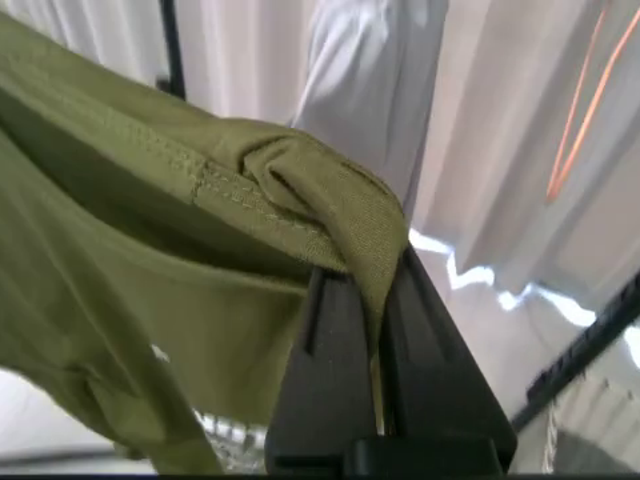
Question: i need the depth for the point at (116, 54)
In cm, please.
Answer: That's 167.8 centimeters.

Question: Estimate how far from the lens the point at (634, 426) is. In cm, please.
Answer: That's 69.4 centimeters.

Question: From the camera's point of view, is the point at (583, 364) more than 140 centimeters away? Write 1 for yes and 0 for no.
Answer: 0

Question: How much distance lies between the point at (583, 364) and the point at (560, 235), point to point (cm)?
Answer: That's roughly 73.3 centimeters.

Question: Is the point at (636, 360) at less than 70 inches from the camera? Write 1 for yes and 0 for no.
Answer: 1

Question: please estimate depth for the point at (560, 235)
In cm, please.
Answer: Looks like 118.9 centimeters.

